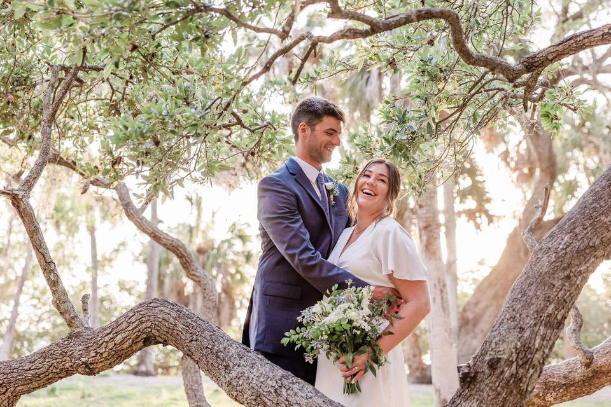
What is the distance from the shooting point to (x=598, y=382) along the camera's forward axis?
12.8ft

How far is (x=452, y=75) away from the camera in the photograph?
151 inches

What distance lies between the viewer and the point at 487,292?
12555 millimetres

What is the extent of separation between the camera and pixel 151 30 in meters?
3.10

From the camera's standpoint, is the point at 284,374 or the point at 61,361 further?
the point at 61,361

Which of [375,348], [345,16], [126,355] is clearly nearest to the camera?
[345,16]

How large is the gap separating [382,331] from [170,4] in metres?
1.81

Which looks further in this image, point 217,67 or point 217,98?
point 217,67

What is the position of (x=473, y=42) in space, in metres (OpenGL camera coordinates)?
(1.15, 1.10, -3.92)

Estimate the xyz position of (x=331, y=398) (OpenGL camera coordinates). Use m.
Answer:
(0.14, -1.03, -3.03)

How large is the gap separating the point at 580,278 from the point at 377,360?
40.4 inches

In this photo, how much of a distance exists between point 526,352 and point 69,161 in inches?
187

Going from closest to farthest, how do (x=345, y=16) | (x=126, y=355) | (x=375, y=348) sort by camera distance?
(x=345, y=16)
(x=375, y=348)
(x=126, y=355)

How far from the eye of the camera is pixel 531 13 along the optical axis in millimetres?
4047

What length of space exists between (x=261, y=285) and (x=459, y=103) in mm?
1807

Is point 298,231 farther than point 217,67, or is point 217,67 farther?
point 217,67

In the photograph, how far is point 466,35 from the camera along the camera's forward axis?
361 centimetres

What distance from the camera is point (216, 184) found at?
6906 mm

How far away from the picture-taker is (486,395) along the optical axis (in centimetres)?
255

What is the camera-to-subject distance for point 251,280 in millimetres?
20875

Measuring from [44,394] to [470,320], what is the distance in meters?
8.81

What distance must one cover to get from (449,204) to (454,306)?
2.07 metres

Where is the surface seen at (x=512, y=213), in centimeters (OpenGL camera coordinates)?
(483, -23, -1341)
